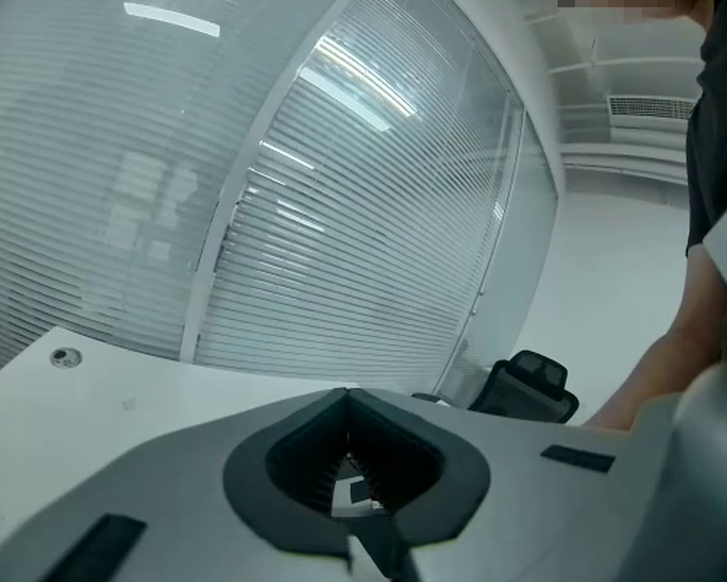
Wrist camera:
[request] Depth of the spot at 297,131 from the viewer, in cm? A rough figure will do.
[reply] 39 cm.
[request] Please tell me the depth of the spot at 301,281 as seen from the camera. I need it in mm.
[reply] Somewhere near 502 mm.
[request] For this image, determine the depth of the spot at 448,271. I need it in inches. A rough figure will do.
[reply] 31 in.
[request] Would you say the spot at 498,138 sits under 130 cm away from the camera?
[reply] Yep
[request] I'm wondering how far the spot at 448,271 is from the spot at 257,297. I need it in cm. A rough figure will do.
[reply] Around 65 cm.
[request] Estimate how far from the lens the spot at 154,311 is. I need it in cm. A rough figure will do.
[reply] It's 34 cm away.
